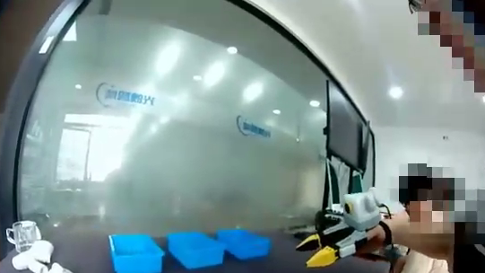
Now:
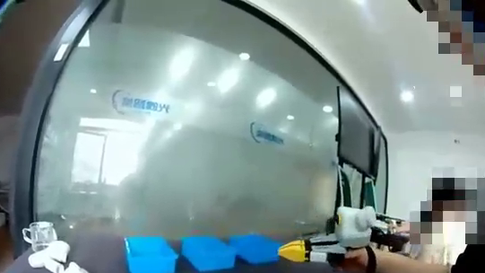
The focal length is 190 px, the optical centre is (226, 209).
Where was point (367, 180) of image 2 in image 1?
[355, 173]
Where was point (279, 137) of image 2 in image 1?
[266, 131]
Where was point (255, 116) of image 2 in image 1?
[242, 109]
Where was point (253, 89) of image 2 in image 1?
[240, 83]
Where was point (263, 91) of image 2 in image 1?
[250, 84]
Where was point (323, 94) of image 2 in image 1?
[311, 88]
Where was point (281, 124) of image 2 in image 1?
[268, 118]
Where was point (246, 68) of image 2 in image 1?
[234, 62]
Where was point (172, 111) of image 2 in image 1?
[157, 104]
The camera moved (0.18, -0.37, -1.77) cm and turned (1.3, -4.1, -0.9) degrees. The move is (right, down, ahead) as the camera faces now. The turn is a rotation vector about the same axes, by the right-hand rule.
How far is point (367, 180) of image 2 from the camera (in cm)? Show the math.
Match in image 1: (355, 173)
Lens distortion: too large to triangulate
Estimated depth ≈ 116.0 cm
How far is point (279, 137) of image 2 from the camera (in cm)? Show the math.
Match in image 1: (266, 131)
Lens distortion: too large to triangulate
Estimated depth ≈ 98.1 cm
